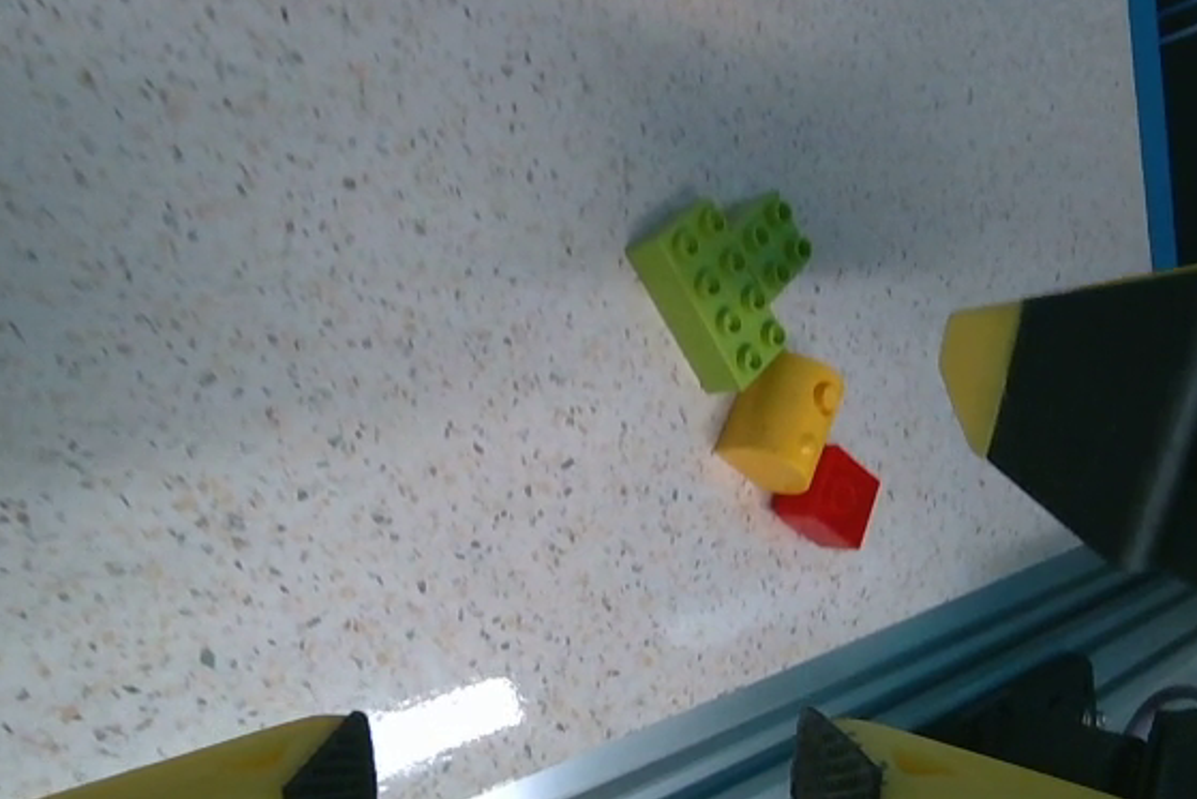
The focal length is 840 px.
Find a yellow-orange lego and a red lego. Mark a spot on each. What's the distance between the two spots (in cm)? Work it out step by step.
Yellow-orange lego: at (780, 418), depth ≈ 30.5 cm
Red lego: at (834, 510), depth ≈ 32.3 cm
Offset across the image ≈ 4.3 cm
Depth offset = 32.3 - 30.5 = 1.8 cm
Distance = √(offset across the image² + depth offset²) = √(4.3² + 1.8²) = 4.7 cm
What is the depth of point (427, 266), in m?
0.254
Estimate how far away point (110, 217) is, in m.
0.206
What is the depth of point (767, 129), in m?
0.341
